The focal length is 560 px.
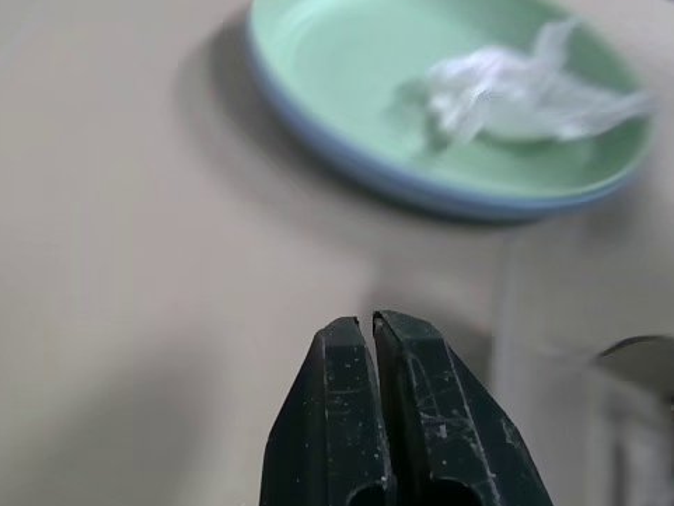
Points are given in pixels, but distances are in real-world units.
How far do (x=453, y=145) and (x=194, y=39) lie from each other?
0.129 meters

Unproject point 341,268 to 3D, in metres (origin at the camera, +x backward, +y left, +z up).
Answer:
(-0.191, -0.001, -0.005)

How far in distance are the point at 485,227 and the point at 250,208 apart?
92 millimetres

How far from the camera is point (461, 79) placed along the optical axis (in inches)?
9.63

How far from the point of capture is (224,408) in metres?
0.147

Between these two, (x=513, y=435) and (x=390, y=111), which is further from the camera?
(x=390, y=111)

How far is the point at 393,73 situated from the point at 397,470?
223mm

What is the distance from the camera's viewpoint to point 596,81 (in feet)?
0.858

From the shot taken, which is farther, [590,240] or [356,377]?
[590,240]

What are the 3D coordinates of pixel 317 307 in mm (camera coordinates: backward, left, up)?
(-178, 6, -18)

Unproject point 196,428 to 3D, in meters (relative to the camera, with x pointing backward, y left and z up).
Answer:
(-0.141, 0.037, -0.046)

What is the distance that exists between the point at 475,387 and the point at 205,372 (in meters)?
0.097

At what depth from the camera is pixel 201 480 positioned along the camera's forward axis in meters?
0.133

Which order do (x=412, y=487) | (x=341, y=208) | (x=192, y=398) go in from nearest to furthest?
1. (x=412, y=487)
2. (x=192, y=398)
3. (x=341, y=208)

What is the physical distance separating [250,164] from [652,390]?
160 millimetres

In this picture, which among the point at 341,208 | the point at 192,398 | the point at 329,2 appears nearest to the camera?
the point at 192,398

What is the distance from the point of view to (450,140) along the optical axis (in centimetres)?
23.5

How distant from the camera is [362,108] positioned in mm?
238

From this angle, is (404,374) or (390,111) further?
(390,111)

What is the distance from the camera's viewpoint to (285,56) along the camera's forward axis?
0.794ft

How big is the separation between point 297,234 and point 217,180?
0.037 meters

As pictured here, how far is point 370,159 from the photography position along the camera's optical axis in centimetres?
18.8

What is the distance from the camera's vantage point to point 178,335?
0.515ft
